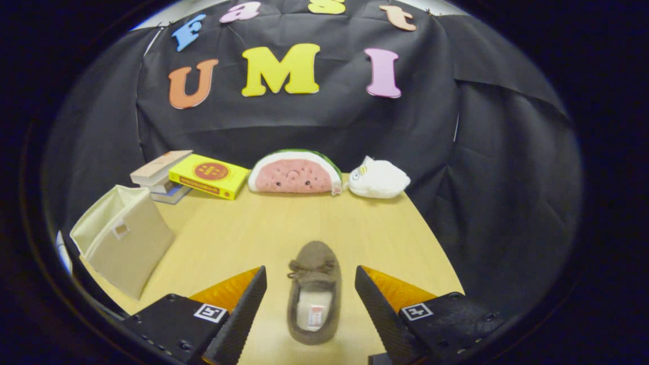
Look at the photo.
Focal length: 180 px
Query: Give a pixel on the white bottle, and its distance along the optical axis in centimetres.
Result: I can't see the white bottle here.
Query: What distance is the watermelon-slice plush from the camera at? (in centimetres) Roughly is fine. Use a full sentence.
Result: The range from the camera to the watermelon-slice plush is 55 cm.
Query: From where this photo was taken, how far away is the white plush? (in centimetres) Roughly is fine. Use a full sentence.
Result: In camera coordinates, the white plush has a depth of 54 cm.
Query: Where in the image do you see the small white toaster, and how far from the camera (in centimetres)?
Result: I can't see the small white toaster here.
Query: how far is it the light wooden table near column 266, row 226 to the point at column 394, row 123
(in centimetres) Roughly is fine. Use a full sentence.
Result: In the real scene, the light wooden table near column 266, row 226 and the point at column 394, row 123 are separated by 74 cm, point to point.
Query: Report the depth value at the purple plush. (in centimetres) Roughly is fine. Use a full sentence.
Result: I don't see the purple plush anywhere in the frame.
